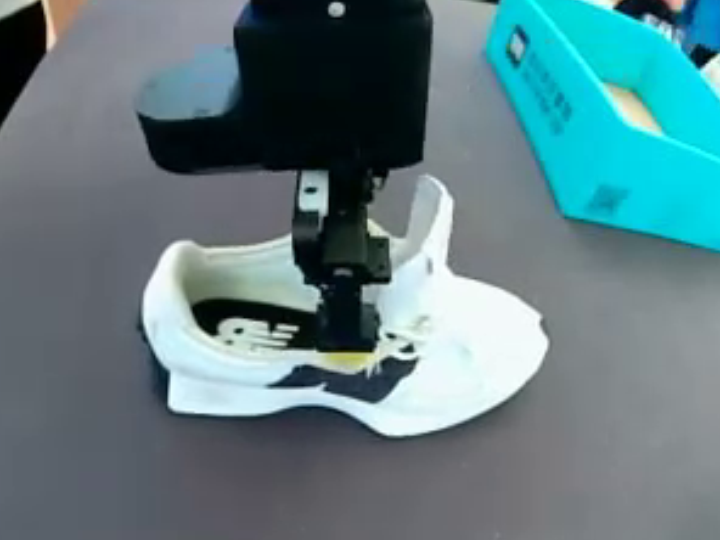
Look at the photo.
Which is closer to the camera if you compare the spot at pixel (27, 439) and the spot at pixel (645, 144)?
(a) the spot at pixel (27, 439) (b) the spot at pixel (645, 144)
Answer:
a
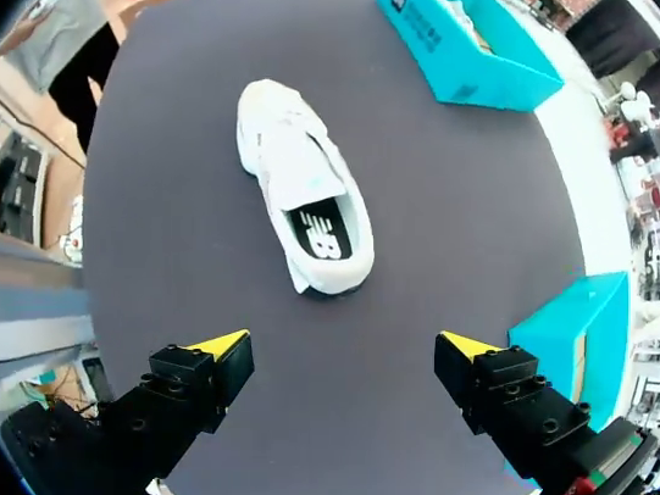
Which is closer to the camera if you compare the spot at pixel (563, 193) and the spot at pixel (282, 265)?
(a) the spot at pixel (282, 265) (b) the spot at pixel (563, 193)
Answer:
a
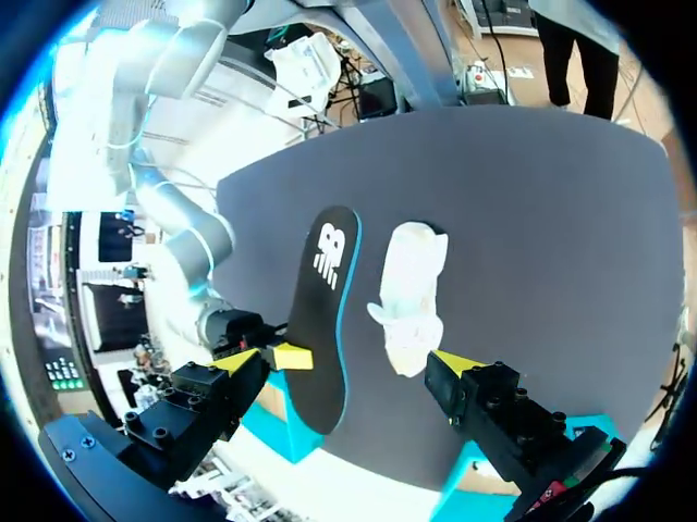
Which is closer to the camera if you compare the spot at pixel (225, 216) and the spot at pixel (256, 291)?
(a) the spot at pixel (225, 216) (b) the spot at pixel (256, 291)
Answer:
b
